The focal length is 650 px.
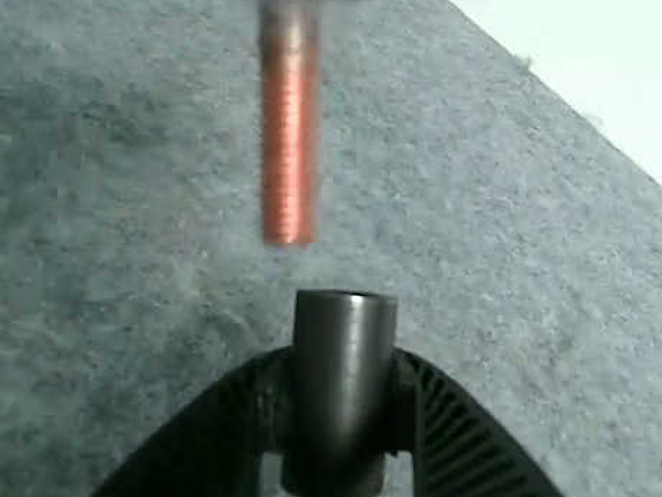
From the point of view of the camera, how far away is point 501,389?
0.775ft

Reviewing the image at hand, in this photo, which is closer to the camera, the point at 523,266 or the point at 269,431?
the point at 269,431

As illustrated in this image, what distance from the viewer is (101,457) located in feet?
0.560

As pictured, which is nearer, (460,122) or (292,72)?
(292,72)

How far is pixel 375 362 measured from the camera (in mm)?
115

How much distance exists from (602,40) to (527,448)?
0.940 ft

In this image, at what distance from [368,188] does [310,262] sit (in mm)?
58

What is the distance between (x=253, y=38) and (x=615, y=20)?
0.742 feet

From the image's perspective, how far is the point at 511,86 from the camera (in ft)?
1.330

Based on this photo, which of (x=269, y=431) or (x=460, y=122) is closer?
(x=269, y=431)

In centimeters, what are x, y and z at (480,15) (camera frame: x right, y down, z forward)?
(10.5, -16.4, 44.8)

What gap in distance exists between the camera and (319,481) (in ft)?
0.369

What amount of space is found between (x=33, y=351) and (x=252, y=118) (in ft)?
0.458

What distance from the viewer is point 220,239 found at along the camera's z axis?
23.3 centimetres

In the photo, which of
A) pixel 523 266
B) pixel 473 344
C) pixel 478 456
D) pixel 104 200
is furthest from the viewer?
pixel 523 266

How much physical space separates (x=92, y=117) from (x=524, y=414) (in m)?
0.194

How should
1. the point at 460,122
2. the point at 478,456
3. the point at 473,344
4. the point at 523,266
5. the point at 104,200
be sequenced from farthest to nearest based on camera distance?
the point at 460,122
the point at 523,266
the point at 473,344
the point at 104,200
the point at 478,456

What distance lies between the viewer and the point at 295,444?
0.376 ft

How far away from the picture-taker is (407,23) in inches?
16.01

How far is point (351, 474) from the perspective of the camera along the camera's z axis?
0.113 metres

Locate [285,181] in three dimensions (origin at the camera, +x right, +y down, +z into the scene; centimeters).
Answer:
(-0.7, -1.0, 10.0)

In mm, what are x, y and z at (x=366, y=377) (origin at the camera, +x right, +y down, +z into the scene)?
(6, 23, 114)

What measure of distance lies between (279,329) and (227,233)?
0.140ft
